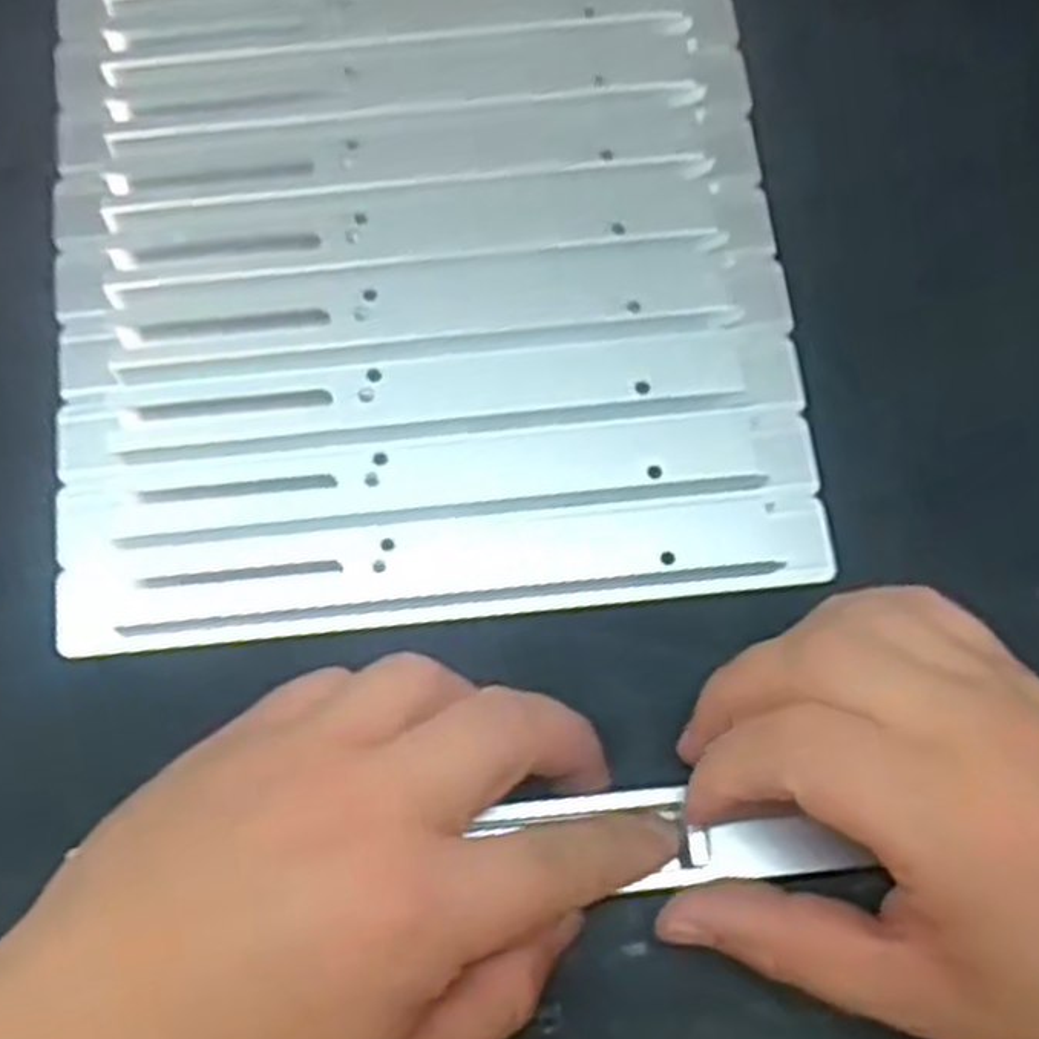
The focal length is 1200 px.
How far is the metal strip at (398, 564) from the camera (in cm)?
33.0
